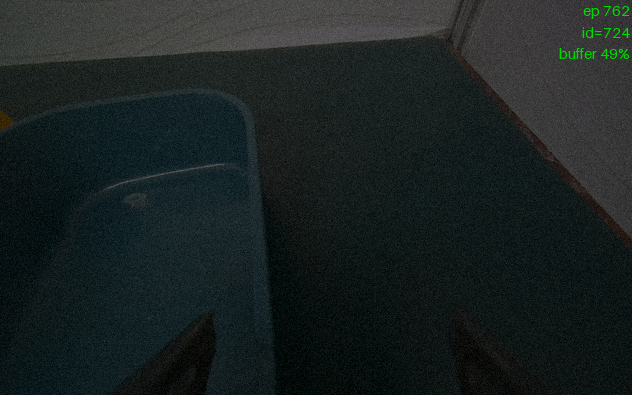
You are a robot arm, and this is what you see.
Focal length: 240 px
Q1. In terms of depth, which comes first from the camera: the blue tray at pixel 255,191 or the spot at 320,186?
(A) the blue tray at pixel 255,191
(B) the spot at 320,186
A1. A

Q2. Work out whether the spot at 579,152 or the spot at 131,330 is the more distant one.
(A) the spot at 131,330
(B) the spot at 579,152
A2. B

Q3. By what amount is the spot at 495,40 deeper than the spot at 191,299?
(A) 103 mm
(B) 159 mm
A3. B

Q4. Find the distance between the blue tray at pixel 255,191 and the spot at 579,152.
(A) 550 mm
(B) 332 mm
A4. B

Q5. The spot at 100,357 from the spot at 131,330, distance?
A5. 16 mm.

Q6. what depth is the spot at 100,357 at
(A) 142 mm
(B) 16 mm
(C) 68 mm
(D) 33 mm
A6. A

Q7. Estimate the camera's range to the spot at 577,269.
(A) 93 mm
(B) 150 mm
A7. B

